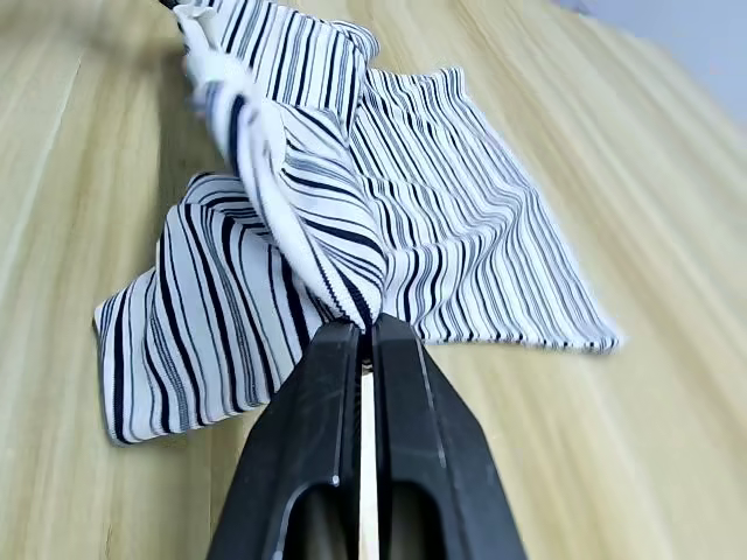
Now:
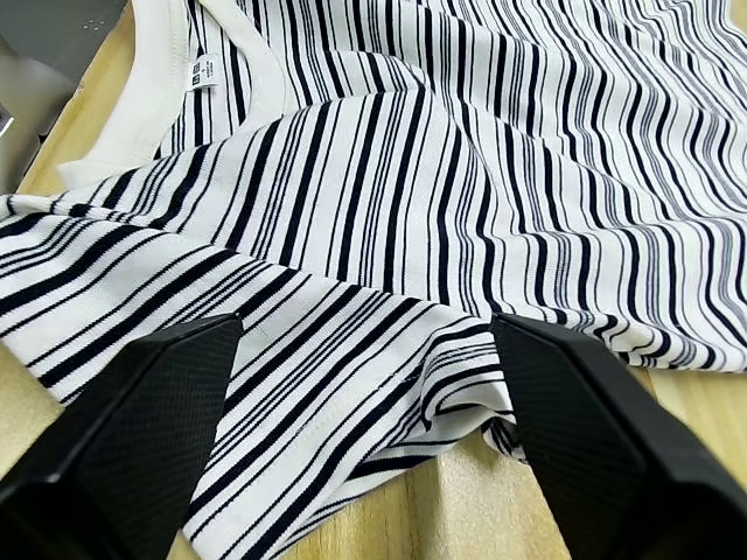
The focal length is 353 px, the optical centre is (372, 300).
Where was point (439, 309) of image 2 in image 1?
moved
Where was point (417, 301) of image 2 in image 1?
moved
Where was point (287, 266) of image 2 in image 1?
moved
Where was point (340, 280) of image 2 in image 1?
moved
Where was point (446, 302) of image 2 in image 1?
moved
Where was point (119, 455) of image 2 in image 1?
on the gripper
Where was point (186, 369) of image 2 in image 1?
on the gripper
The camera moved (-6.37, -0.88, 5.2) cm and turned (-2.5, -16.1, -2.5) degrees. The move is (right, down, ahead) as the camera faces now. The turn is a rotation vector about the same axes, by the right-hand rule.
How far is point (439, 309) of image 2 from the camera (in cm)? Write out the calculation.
In image 1: it moved, so can't triangulate
Estimated depth ≈ 13.7 cm
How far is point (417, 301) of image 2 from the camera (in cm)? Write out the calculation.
In image 1: it moved, so can't triangulate
Estimated depth ≈ 13.8 cm
